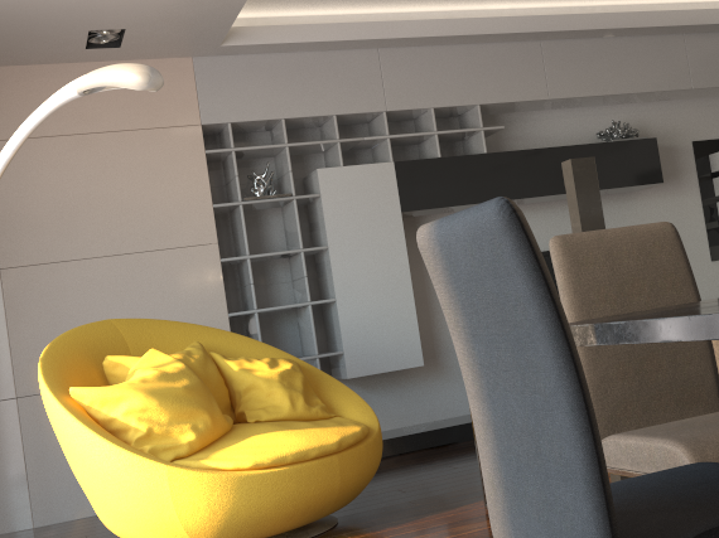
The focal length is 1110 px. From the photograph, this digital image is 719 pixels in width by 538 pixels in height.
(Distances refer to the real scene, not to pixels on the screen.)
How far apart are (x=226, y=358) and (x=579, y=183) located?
2.06m

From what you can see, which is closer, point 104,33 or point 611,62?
point 104,33

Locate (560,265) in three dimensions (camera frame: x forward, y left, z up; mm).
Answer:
(2667, -489, 9)

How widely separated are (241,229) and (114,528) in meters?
2.64

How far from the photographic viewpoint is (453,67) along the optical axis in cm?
709

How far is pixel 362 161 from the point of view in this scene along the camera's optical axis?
7.25 meters

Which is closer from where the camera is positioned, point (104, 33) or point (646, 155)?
point (104, 33)

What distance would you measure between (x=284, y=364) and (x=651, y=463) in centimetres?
303

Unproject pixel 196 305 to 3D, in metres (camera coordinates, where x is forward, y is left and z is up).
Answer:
(6.53, 0.92, -0.21)

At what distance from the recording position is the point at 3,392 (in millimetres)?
6226

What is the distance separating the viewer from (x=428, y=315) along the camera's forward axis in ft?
24.0

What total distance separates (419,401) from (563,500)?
18.9 ft

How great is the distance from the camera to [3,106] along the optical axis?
20.8 feet

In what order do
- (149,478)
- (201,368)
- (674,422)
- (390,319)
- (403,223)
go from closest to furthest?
(674,422) < (149,478) < (201,368) < (390,319) < (403,223)

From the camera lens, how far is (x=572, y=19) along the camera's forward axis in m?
7.11

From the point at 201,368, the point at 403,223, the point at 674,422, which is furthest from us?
the point at 403,223

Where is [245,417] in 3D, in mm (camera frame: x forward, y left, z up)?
(4919, 485, -642)

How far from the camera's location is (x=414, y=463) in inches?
245

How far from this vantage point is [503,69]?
718cm

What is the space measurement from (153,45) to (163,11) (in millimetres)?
634

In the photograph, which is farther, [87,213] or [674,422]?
[87,213]

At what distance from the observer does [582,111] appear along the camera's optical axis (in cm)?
775

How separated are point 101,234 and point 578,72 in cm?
324
